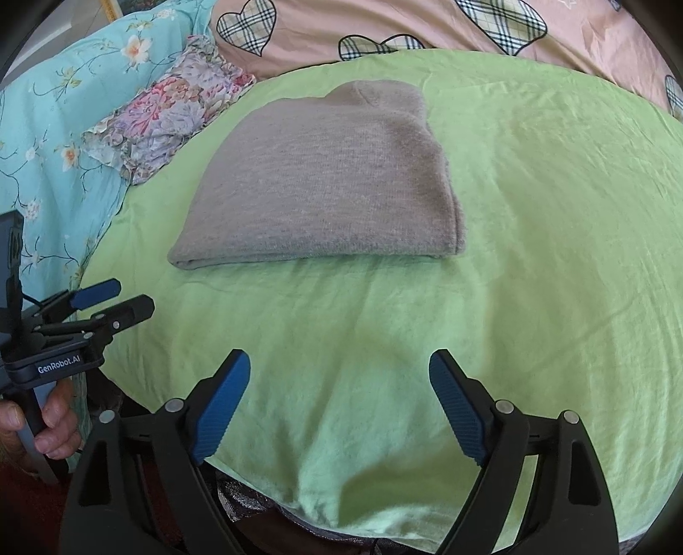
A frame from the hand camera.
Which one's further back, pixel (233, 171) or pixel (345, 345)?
pixel (233, 171)
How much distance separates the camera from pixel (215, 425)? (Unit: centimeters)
7.1
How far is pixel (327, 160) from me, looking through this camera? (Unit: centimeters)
18.4
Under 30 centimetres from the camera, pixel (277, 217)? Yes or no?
Yes.
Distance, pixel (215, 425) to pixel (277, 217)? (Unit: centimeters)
13.4
